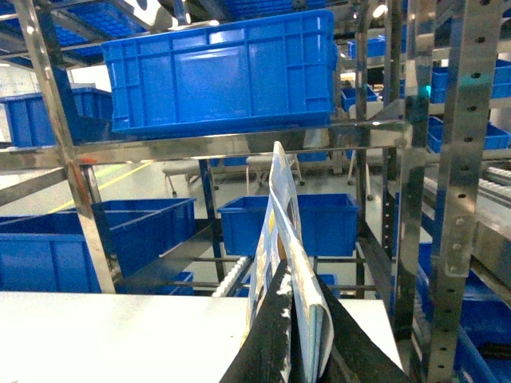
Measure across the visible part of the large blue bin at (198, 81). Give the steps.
Real size ≈ 40.4 cm
Edges: (112, 92), (336, 65)
Size in the image = √((336 - 112)² + (92 - 65)²) = 226 px
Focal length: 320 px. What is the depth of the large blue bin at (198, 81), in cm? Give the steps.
Distance = focal length · real size / size in the image = 320 · 40.4 / 226 = 57.2 cm
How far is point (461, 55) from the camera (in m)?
0.487
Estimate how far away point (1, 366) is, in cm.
56.6
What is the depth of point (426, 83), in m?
0.489
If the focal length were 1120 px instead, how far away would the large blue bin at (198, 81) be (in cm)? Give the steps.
Distance = focal length · real size / size in the image = 1120 · 40.4 / 226 = 200.2 cm
